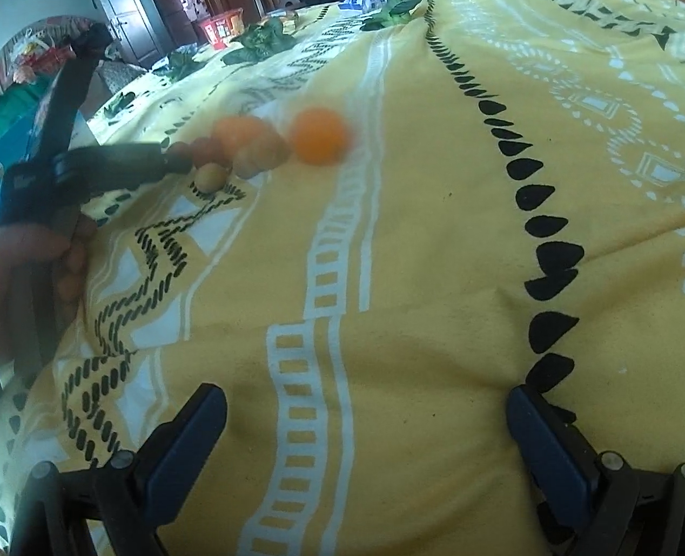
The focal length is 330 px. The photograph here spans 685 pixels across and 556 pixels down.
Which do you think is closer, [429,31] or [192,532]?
[192,532]

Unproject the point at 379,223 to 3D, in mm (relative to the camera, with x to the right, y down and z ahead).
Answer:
(16, -24, 143)

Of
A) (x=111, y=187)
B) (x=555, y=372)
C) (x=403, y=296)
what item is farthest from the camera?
(x=111, y=187)

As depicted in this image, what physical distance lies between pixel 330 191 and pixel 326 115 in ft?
0.186

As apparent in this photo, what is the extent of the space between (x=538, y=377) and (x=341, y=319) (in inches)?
2.82

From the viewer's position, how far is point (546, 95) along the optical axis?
7.13 inches

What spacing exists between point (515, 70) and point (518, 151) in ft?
0.562

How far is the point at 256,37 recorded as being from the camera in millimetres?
453

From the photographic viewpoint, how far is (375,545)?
72mm

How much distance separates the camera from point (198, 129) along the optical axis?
31.1 centimetres

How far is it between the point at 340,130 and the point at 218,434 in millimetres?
174

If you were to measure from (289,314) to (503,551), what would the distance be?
0.110 metres

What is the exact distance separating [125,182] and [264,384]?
179mm

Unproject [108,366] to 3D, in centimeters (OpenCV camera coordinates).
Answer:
(-12.1, 4.3, 13.6)

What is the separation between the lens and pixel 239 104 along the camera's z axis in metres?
0.283

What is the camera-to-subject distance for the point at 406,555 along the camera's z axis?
0.067 meters

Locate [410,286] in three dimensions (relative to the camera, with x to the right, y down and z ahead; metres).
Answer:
(0.024, 0.003, 0.117)

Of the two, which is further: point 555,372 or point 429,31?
point 429,31

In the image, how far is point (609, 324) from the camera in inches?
3.21

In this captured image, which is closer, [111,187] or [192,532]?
[192,532]

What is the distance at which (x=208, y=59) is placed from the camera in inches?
27.45

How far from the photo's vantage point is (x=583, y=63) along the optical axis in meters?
0.223

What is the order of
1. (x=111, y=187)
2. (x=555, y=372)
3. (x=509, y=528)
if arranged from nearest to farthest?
1. (x=509, y=528)
2. (x=555, y=372)
3. (x=111, y=187)
